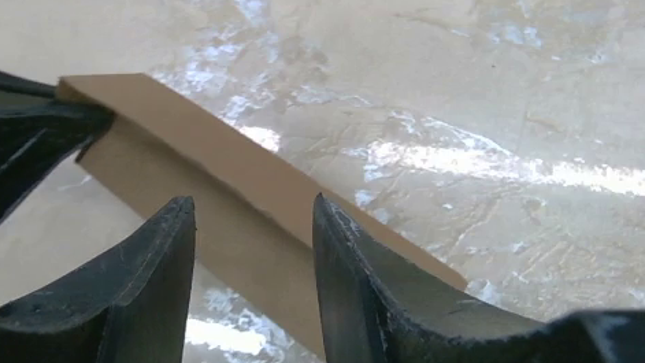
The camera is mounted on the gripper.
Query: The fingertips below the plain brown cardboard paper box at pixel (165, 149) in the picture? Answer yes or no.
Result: yes
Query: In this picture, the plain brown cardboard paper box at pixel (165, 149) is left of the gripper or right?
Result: left
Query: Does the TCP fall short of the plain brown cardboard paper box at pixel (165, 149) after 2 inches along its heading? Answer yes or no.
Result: yes
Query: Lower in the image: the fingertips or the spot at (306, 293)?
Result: the spot at (306, 293)
